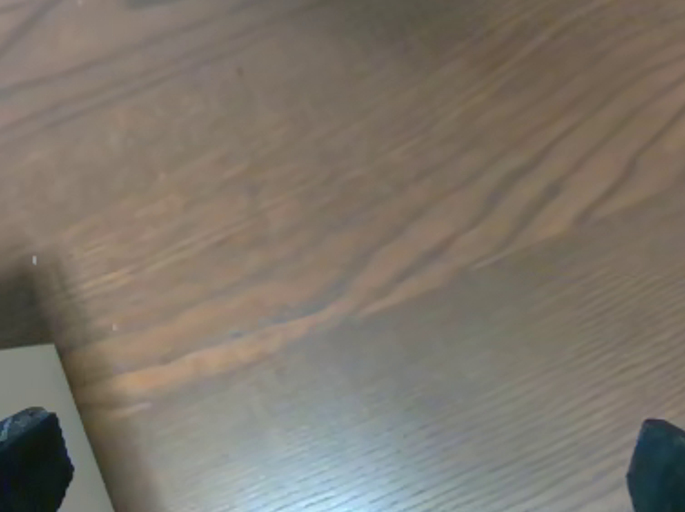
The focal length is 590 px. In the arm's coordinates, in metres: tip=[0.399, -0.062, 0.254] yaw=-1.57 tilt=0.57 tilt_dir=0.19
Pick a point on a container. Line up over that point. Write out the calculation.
Container: at (2, 376)
Going straight down, the gripper lands at: (393, 361)
Gap right in the picture ≈ -0.213 m
Gap up in the picture ≈ -0.008 m
Picture right, in the arm's axes = (cos(yaw), sin(yaw)) = (cos(-1.57), sin(-1.57)) = (0.001, -1.000)
Picture up, in the arm's axes = (-sin(yaw), cos(yaw)) = (1.000, 0.001)
Move = gap right × picture right + gap up × picture up = -0.213 × (0.001, -1.000) + (-0.008) × (1.000, 0.001) = (-0.008, 0.213) m
New position = tip + move = (0.399, -0.062) + (-0.008, 0.213) = (0.391, 0.151) m
Distance to move = √((-0.008)² + 0.213²) = 0.213 m
Lined up to begin with (within 0.02 m)? 0.213 ≥ 0.02, so no
